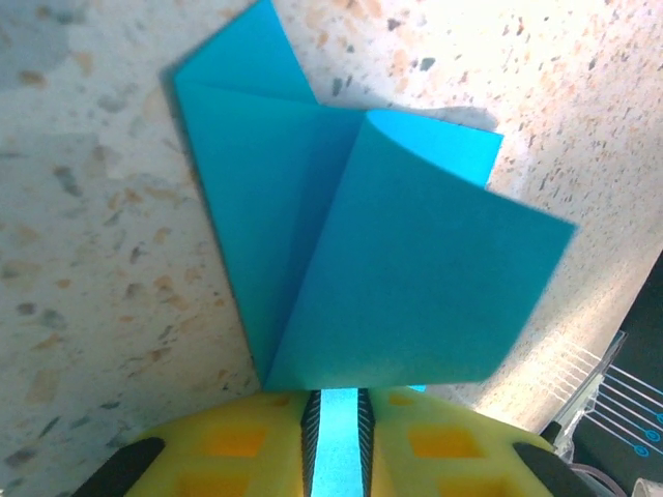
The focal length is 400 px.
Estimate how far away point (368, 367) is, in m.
0.065
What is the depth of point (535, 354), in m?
0.237
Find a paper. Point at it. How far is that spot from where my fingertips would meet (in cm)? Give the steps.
Where the fingertips would meet: pixel (336, 396), depth ≈ 9.3 cm
Paper: pixel (380, 271), depth ≈ 5.8 cm
Ahead = object depth - fingertip depth = 5.8 - 9.3 = -3.5 cm
Right of the fingertips ≈ 0.6 cm
Down from the fingertips ≈ -3.1 cm
Distance = √(ahead² + right² + down²) = √((-3.5)² + 0.6² + (-3.1)²) = 4.7 cm
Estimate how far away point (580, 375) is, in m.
0.435
